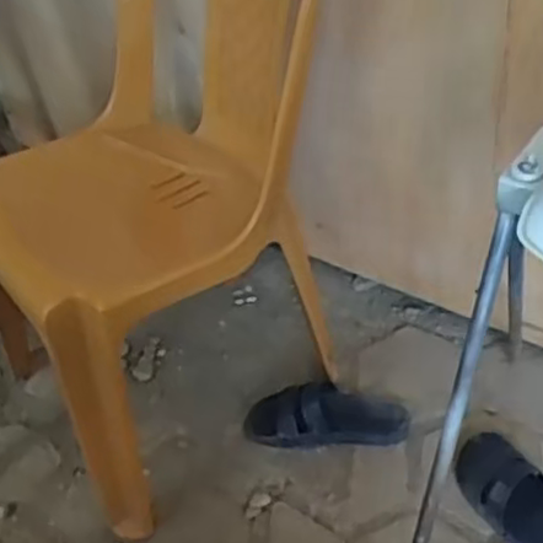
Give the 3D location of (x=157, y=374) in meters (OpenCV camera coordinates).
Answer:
(-0.201, 0.182, 1.427)

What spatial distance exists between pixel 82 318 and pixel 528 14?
61.6 centimetres

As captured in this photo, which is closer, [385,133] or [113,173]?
[113,173]

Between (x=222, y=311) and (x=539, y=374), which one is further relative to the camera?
(x=222, y=311)

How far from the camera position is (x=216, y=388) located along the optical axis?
54.93 inches

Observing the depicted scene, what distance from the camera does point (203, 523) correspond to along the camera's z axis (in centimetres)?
118.5

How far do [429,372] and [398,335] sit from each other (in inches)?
3.29

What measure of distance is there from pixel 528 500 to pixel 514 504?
0.81 inches

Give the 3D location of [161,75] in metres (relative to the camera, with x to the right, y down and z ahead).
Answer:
(-0.201, -0.358, 1.465)

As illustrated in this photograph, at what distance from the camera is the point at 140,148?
122.0 cm

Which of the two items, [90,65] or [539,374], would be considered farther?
[90,65]

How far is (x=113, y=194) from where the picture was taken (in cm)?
111.0

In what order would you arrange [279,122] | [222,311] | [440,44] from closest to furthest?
[279,122], [440,44], [222,311]

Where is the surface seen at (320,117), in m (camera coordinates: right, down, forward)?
(0.078, -0.249, 1.297)

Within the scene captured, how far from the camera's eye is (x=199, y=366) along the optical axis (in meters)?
1.441

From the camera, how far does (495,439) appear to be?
4.106 ft

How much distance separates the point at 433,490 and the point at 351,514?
28.2 cm

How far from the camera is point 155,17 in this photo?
134.9cm

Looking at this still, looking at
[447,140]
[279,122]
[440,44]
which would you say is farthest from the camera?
[447,140]

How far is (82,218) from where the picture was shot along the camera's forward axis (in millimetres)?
1115

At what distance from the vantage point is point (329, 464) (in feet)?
4.165

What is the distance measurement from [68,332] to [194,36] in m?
0.683

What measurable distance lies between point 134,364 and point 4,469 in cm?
27.7
